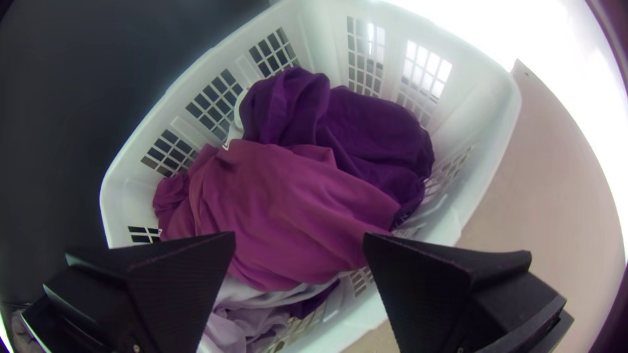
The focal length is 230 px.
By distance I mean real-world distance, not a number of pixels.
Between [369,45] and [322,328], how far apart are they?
1.355 ft

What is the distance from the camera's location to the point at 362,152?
0.250 m

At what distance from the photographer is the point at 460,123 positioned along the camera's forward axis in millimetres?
264

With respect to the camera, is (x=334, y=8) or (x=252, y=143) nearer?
(x=252, y=143)

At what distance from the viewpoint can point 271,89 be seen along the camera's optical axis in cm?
25.0

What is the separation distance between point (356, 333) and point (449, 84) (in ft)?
1.092

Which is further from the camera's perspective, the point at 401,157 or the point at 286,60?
the point at 286,60

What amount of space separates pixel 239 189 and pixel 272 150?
0.177 ft

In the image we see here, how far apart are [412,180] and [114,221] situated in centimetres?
44.1

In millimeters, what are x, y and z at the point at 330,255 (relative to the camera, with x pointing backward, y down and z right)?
(-187, 65, 28)

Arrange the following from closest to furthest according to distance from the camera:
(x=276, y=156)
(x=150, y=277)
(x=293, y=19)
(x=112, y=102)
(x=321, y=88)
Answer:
(x=150, y=277)
(x=276, y=156)
(x=321, y=88)
(x=293, y=19)
(x=112, y=102)

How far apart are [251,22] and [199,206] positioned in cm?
31.0

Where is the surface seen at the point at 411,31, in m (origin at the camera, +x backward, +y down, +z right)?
(-0.243, -0.218, 0.165)

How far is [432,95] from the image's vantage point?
29.7 cm

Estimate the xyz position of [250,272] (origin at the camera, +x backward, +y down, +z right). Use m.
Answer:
(-0.201, 0.088, -0.045)

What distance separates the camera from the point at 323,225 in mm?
190

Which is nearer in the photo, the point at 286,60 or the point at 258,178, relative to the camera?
the point at 258,178

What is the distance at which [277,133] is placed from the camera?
245 mm

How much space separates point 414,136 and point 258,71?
29.6 centimetres

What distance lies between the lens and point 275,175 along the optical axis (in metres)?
0.208

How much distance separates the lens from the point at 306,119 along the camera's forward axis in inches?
9.56

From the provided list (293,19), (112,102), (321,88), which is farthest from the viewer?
(112,102)

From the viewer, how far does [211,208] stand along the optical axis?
23.3 cm
